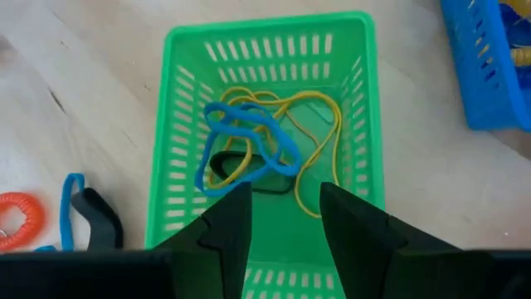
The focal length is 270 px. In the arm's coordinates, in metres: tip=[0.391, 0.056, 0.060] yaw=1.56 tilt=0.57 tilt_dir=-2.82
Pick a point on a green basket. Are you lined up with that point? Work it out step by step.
Green basket: pixel (265, 124)
Spot straight below the gripper: (303, 195)
Error right in the picture ~ -0.021 m
Error up in the picture ~ 0.046 m
Picture right, in the arm's axes = (cos(yaw), sin(yaw)) = (cos(1.56), sin(1.56)) = (0.011, 1.000)
Picture up, in the arm's axes = (-sin(yaw), cos(yaw)) = (-1.000, 0.011)
Move = error right * picture right + error up * picture up = -0.021 * (0.011, 1.000) + 0.046 * (-1.000, 0.011) = (-0.046, -0.020) m
Goal = tip + move = (0.391, 0.056) + (-0.046, -0.020) = (0.345, 0.036) m
Length of the move = sqrt((-0.046)**2 + (-0.020)**2) = 0.050 m
Lined up (within 0.02 m)? 0.050 >= 0.02, so no
